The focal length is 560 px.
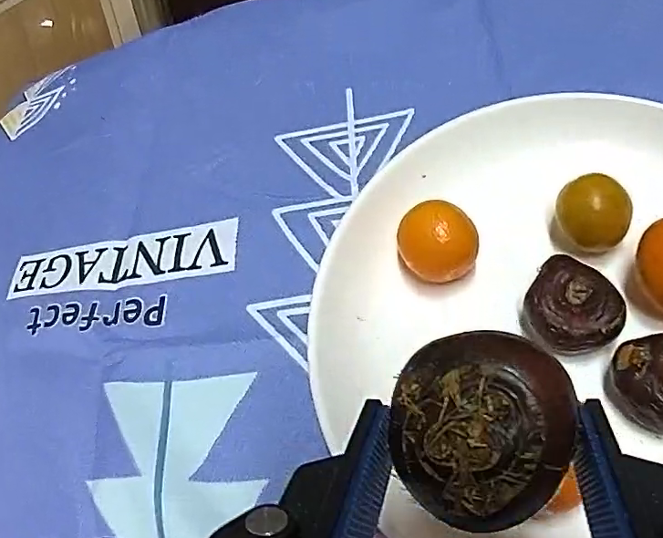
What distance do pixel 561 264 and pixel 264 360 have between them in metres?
0.143

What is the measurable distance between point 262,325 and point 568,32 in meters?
0.280

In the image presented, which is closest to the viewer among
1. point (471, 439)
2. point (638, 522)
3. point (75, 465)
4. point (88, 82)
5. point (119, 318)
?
point (638, 522)

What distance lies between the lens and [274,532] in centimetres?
7.7

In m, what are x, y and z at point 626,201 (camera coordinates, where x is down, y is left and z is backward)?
(-0.031, -0.130, -0.223)

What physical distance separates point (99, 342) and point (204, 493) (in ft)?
0.358

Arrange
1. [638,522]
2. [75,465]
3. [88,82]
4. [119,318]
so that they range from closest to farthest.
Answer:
1. [638,522]
2. [75,465]
3. [119,318]
4. [88,82]

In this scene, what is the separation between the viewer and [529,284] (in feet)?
0.804

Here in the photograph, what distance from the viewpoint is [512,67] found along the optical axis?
33.3 centimetres

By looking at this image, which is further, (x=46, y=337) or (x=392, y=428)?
(x=46, y=337)

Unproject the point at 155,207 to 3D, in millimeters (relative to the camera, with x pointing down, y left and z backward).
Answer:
(-38, 113, -341)

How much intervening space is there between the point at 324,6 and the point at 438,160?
8.79 inches

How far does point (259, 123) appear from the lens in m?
0.360

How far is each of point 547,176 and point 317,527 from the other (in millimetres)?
238

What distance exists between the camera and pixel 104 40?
929mm

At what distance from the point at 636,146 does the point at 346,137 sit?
16.8 cm

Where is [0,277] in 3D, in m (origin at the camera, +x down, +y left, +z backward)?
(0.005, 0.237, -0.346)

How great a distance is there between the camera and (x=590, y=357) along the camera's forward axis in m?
0.219

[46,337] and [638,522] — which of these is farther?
[46,337]

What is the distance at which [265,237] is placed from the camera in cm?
30.7

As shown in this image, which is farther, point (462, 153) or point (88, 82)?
point (88, 82)

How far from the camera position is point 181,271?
0.308 metres

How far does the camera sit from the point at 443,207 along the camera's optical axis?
239mm
